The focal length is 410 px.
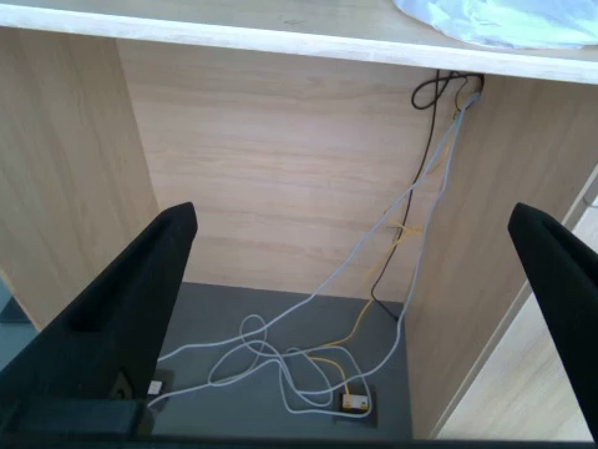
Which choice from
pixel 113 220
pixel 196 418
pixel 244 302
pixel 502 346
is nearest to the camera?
pixel 502 346

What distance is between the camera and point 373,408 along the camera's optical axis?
1.08 metres

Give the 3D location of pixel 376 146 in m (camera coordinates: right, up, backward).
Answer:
(0.185, 0.182, -0.958)

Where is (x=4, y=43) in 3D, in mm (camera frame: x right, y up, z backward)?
(-415, 257, -618)

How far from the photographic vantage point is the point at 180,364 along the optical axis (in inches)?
46.11

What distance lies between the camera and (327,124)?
0.94 metres

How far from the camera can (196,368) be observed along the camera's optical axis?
116.2cm

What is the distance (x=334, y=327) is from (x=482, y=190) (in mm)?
669

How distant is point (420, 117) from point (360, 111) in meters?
0.13

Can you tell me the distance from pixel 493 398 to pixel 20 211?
86.3cm

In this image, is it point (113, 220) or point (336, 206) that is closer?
point (113, 220)

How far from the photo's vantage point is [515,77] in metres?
0.65

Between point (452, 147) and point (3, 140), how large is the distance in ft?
2.71

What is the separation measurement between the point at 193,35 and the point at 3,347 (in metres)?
1.28

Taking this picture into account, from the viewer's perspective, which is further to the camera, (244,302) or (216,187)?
(244,302)

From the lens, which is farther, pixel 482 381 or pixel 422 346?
pixel 422 346

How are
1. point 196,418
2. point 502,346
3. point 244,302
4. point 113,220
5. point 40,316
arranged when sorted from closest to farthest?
point 502,346
point 40,316
point 113,220
point 196,418
point 244,302

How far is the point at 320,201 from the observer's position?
3.552ft

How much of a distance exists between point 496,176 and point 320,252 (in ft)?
2.01

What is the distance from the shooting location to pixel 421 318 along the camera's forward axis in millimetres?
1053

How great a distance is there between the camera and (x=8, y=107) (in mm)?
635

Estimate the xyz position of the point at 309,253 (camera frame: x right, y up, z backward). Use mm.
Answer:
(35, -86, -1216)

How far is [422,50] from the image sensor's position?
1.105 ft
